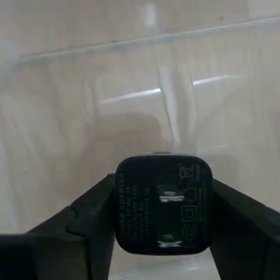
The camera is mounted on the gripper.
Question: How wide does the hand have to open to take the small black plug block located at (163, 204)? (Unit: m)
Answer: 0.031 m

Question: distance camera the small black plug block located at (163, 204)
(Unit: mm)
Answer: 79 mm

